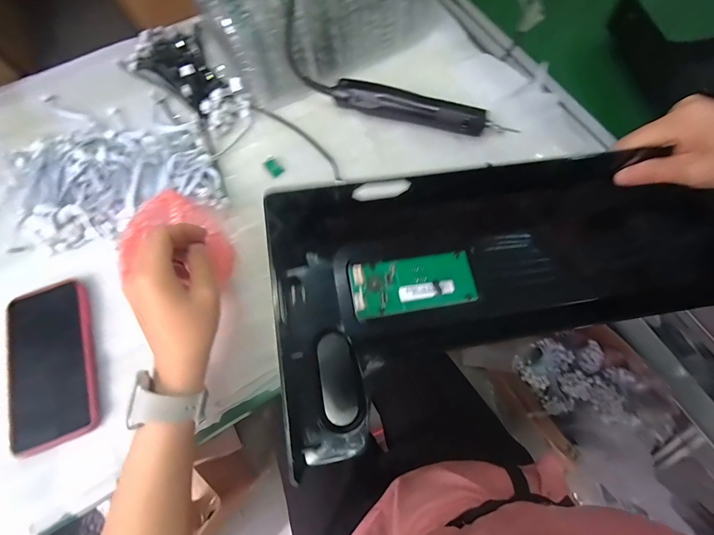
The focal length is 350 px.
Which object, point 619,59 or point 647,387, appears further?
point 647,387

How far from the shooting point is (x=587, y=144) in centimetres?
44.6

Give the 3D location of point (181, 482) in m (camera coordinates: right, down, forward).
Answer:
(-0.139, 0.171, 0.279)

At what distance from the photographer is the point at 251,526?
1001mm

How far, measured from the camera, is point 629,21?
476 millimetres

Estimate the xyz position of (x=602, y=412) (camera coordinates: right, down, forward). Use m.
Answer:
(0.561, 0.330, 0.803)

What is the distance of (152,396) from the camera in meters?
0.27

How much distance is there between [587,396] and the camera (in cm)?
83.2

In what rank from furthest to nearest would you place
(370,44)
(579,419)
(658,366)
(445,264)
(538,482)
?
1. (658,366)
2. (579,419)
3. (370,44)
4. (538,482)
5. (445,264)

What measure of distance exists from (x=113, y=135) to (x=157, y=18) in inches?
41.99

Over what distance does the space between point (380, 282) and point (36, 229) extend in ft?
1.31

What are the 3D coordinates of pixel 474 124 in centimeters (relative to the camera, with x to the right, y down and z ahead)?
(14.5, -17.7, 43.1)

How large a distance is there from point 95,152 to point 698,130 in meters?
0.61

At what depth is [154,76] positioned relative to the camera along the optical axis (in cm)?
51.3

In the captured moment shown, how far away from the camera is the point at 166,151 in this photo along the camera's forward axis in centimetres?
44.7

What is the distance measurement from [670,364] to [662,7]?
954 mm

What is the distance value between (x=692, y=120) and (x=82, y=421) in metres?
0.59

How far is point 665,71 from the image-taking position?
0.45m

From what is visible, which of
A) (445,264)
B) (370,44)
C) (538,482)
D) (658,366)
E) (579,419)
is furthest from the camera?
(658,366)

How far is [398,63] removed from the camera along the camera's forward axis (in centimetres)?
50.1

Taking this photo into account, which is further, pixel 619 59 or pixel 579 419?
pixel 579 419

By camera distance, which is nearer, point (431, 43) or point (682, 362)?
point (431, 43)

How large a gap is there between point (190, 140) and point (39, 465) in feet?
1.25
